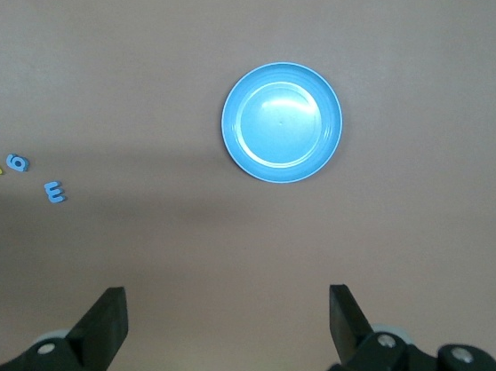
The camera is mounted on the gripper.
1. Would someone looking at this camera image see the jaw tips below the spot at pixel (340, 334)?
No
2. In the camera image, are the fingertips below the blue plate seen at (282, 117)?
Yes
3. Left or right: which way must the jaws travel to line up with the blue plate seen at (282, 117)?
Right
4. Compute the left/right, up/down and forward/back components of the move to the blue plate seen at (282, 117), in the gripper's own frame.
0.066 m to the right, 0.092 m up, 0.430 m forward
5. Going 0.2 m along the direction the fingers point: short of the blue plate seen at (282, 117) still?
Yes
